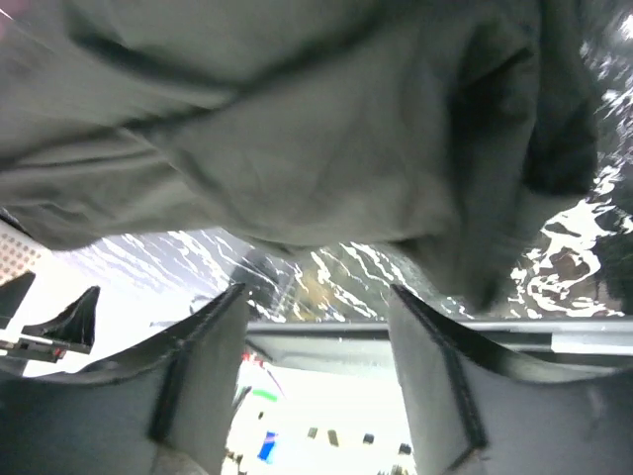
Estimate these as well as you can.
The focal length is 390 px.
Lateral shift needed to align the end effector with the crumpled cloth near (296, 140)?

0.9 centimetres left

depth from camera for the crumpled cloth near (296, 140)

roughly 18.1 centimetres

